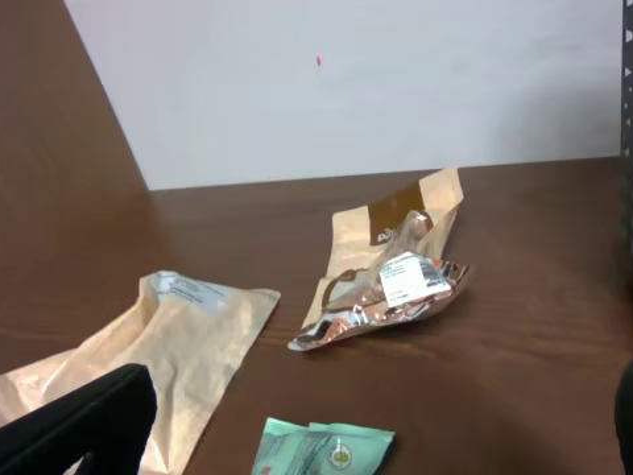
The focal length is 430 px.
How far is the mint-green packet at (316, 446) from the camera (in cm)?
25.2
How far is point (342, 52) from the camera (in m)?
0.56
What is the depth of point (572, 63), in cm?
51.7
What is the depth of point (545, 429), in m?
0.26
